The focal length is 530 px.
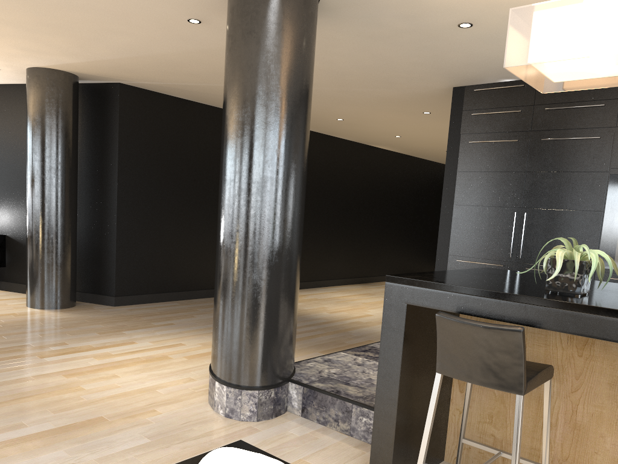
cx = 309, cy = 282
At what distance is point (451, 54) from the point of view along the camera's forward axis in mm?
4487

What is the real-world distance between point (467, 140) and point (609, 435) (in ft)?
12.1

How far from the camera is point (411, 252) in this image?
12.2 meters

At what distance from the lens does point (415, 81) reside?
5.42m

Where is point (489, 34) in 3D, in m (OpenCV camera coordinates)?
(1.34, -1.84, 3.96)

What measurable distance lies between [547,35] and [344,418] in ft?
7.50

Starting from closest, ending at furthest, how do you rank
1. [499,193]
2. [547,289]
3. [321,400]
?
[547,289], [321,400], [499,193]

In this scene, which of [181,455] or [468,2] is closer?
[181,455]

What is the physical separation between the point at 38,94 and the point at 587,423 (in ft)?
20.3

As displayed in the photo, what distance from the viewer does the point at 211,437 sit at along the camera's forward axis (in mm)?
3116

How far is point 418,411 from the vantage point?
8.83 ft

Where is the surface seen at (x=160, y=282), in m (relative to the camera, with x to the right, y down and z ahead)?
(-2.02, -0.01, 7.22)

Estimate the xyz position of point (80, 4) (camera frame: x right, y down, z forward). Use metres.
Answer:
(-1.68, -2.05, 3.92)

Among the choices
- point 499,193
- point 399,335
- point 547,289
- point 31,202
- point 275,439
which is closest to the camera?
point 547,289

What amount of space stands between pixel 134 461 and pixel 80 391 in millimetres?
1176

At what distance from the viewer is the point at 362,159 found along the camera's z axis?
10287mm

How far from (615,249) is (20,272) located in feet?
23.5

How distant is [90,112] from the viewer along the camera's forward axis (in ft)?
21.6

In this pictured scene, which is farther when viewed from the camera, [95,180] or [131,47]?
[95,180]

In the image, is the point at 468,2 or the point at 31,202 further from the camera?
the point at 31,202

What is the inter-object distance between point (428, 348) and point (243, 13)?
2199 millimetres

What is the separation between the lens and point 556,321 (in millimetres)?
2032

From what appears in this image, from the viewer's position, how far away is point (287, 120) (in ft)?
10.5
